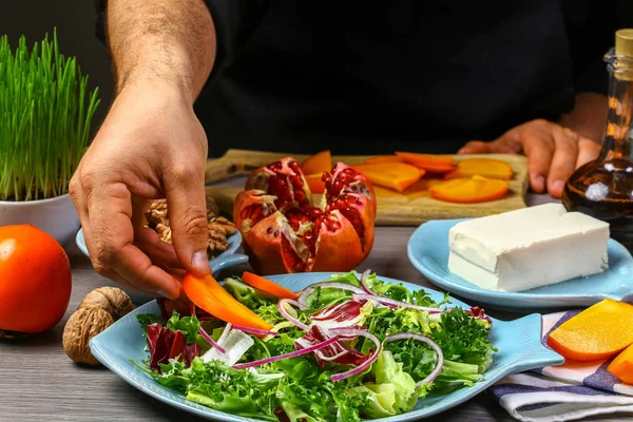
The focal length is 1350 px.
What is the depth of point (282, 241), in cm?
100.9
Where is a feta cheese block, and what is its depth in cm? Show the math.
Position in the image: (529, 248)
Opposite edges: (448, 256), (607, 242)
Apparent span = sqrt((607 - 448)**2 + (256 - 242)**2) = 160 px
Real span ~ 12.0 cm
Distance = focal length * real span / apparent span = 1350 * 12.0 / 160 = 101.2 cm
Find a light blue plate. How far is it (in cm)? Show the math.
Position in the image: (214, 263)
Opposite edges: (75, 240), (246, 256)
Apparent span = sqrt((246 - 75)**2 + (256 - 240)**2) = 172 px
Real span ~ 12.6 cm
Distance = focal length * real span / apparent span = 1350 * 12.6 / 172 = 98.9 cm
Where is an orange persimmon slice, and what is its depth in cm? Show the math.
Position in the image: (221, 302)
Opposite edges: (183, 280), (269, 329)
Apparent span = sqrt((269 - 183)**2 + (329 - 280)**2) = 99 px
Real span ~ 6.4 cm
Distance = focal length * real span / apparent span = 1350 * 6.4 / 99 = 87.3 cm
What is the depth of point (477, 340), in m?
0.859
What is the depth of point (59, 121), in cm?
108.0
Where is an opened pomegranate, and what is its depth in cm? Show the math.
Position in the image: (304, 223)
Opposite edges: (233, 217), (373, 221)
Apparent span = sqrt((373 - 233)**2 + (221 - 217)**2) = 140 px
Real span ~ 10.7 cm
Distance = focal length * real span / apparent span = 1350 * 10.7 / 140 = 103.2 cm
